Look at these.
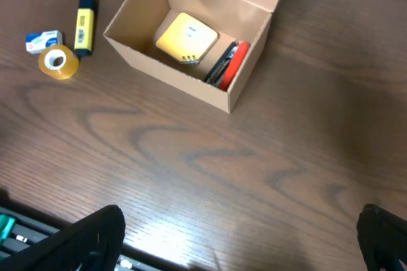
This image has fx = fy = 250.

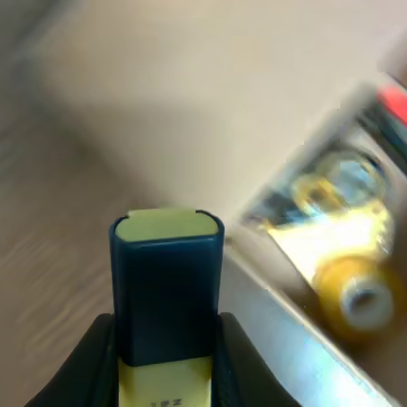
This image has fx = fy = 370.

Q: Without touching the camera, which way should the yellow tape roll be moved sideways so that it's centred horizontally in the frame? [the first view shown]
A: Right.
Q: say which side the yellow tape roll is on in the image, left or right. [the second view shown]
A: Right.
